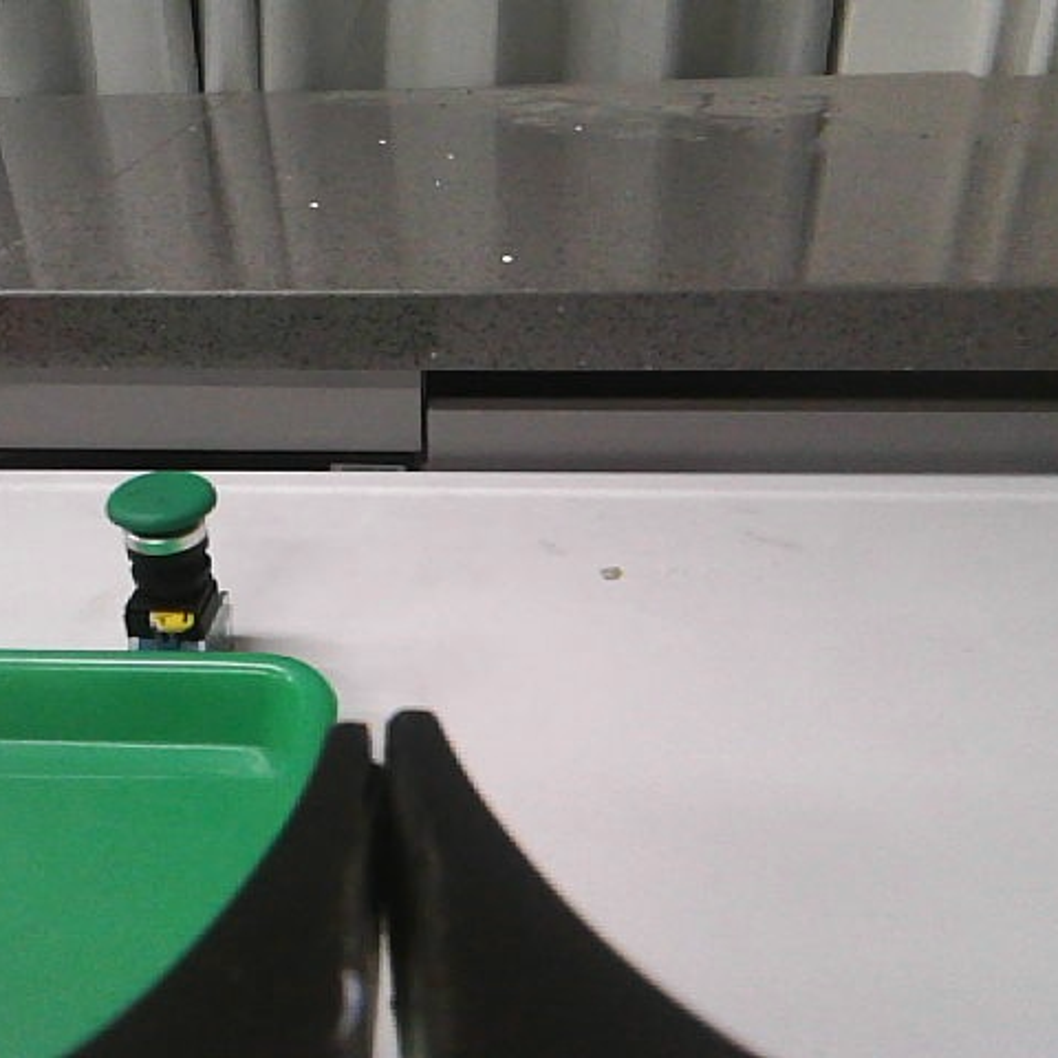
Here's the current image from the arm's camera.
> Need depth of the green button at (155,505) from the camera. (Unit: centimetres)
Close to 37.5 cm.
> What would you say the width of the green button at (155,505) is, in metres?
I'd estimate 0.036 m.
